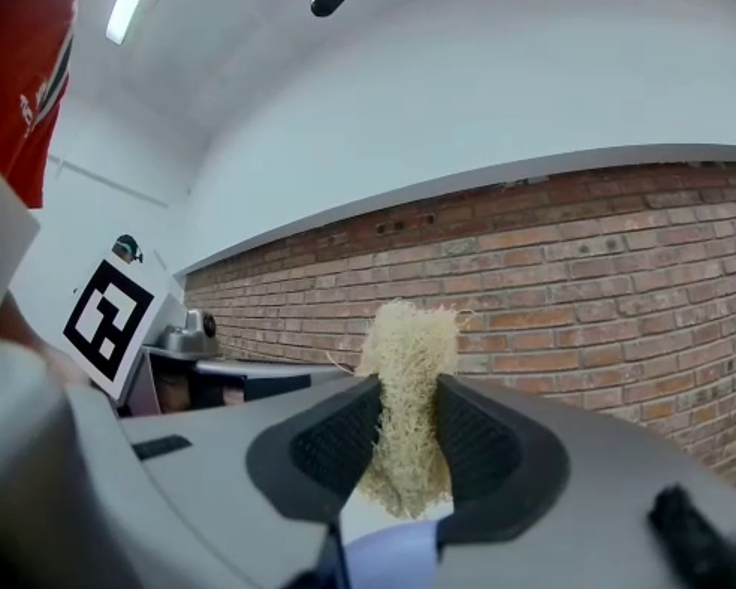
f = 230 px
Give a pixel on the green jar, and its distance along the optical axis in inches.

no green jar visible

What depth does the camera see the sponge at?

4.5 inches

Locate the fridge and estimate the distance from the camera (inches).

not found

